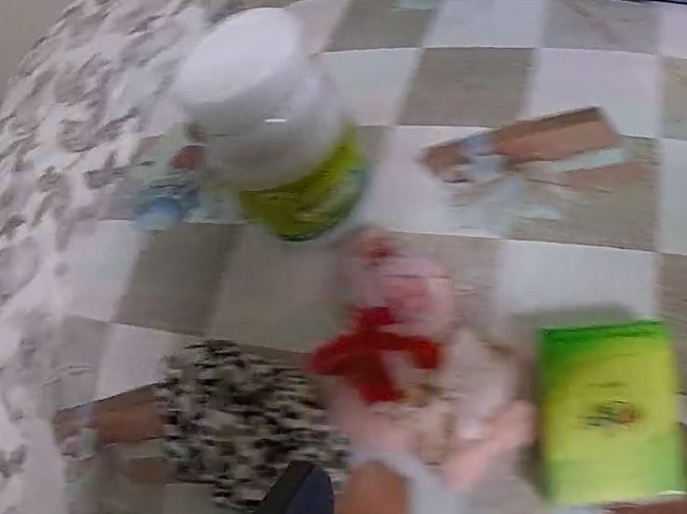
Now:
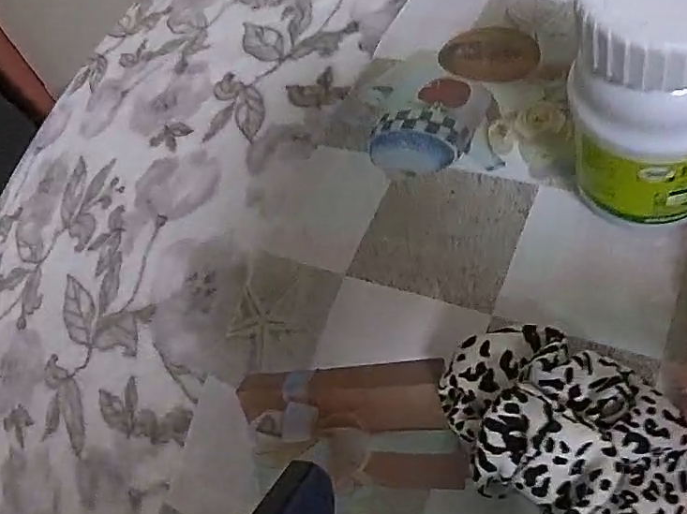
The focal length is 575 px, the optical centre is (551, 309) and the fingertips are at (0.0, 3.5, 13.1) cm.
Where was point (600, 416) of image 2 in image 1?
[246, 405]
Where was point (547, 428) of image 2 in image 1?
[195, 416]
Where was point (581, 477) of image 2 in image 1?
[225, 455]
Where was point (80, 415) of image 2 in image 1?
out of view
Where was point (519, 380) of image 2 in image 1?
[193, 383]
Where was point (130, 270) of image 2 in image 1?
out of view
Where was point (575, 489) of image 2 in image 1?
[221, 465]
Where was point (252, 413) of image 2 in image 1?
[60, 441]
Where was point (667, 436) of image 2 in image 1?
[297, 418]
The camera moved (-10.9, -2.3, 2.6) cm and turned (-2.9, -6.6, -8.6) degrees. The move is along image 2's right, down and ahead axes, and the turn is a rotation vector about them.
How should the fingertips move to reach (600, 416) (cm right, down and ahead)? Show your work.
In image 1: (246, 405)
Lens distortion: too large to triangulate
Estimated depth ≈ 17.6 cm
Right of the camera = (x - centre x) × depth / focal length = (600 - 551) × 17.6 / 575 = 1.5 cm
Down from the camera = (y - centre y) × depth / focal length = (416 - 309) × 17.6 / 575 = 3.3 cm
Offset = (right, down, depth) - fingertips = (1.5, 3.3, 17.6) - (0.0, 3.5, 13.1) = (1.5, -0.2, 4.5) cm
Between the fingers? no
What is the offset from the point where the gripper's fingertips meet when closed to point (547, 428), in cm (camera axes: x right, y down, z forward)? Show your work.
In image 1: (195, 416)
Lens distortion: too large to triangulate
Estimated depth ≈ 16.5 cm
Right of the camera = (x - centre x) × depth / focal length = (547 - 551) × 16.5 / 575 = -0.1 cm
Down from the camera = (y - centre y) × depth / focal length = (428 - 309) × 16.5 / 575 = 3.4 cm
Offset = (right, down, depth) - fingertips = (-0.1, 3.4, 16.5) - (0.0, 3.5, 13.1) = (-0.1, -0.1, 3.4) cm
Between the fingers? no
